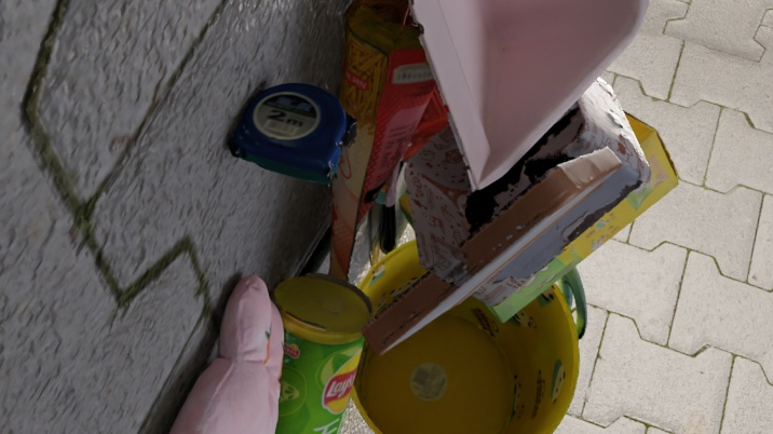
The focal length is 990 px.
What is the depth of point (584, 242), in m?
0.875
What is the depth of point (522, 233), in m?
0.653
